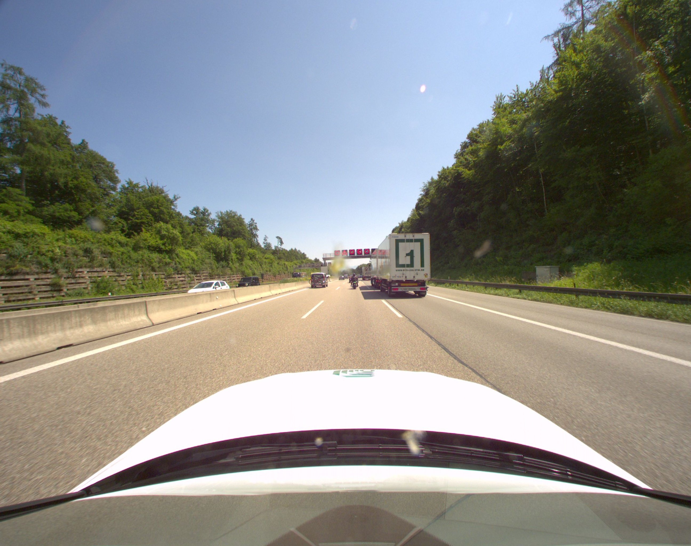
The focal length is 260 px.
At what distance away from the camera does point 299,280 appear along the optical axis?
3269 cm

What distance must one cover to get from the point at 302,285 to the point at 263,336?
2632 centimetres

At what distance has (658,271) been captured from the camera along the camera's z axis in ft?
36.6

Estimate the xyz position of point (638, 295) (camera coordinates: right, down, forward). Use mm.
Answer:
(10020, 819, 9001)

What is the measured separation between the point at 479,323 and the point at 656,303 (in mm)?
6052

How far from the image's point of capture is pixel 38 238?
25.1 m

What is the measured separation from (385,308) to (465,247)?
1369 inches

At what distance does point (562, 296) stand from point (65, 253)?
4289 centimetres

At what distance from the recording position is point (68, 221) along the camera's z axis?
4532cm

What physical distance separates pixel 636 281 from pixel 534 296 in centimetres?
378

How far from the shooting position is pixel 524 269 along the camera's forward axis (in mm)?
20666

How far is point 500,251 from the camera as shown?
3199 centimetres

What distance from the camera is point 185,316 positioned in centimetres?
976

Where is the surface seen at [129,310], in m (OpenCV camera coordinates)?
(-6.44, 1.13, 7.55)

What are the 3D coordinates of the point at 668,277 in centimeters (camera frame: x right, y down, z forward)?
(1290, 23, 1047)

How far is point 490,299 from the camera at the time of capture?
1393 cm

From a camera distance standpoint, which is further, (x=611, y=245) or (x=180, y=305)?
(x=611, y=245)

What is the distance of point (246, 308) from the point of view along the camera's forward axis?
11984mm

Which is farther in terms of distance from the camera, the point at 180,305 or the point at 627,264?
the point at 627,264

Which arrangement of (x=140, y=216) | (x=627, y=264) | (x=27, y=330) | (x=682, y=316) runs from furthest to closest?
(x=140, y=216), (x=627, y=264), (x=682, y=316), (x=27, y=330)

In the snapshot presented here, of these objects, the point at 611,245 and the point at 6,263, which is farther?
the point at 6,263

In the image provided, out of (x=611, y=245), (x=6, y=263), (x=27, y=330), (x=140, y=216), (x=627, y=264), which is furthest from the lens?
(x=140, y=216)

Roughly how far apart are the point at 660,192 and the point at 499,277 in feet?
29.7
